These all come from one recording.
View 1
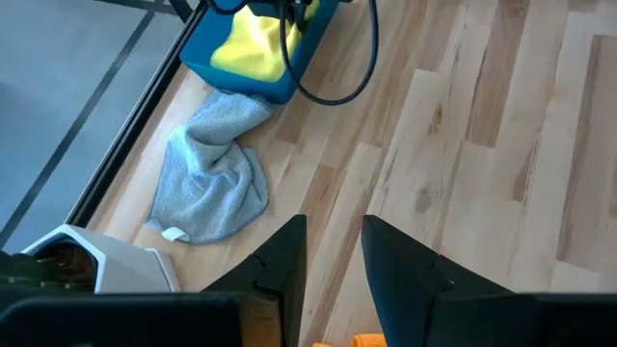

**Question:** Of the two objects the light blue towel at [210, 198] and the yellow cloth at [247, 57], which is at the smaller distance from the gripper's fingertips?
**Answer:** The light blue towel.

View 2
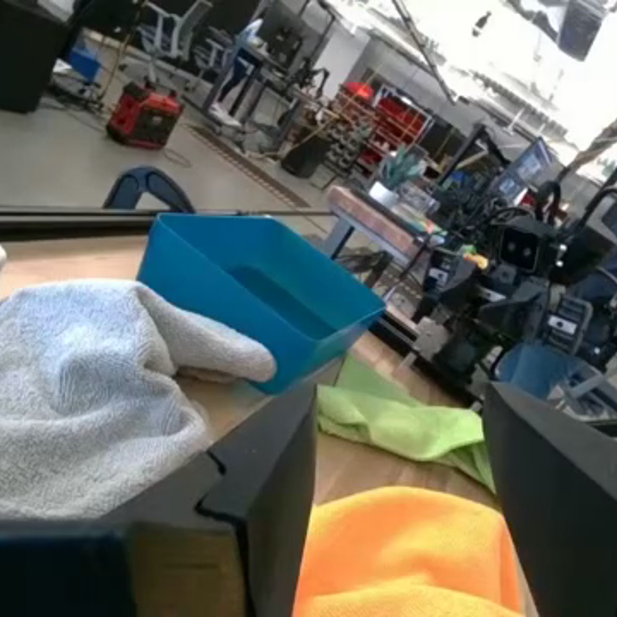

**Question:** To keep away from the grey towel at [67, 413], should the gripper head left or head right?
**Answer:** Right.

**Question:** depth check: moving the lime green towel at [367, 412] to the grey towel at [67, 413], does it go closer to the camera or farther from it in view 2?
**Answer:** Closer.

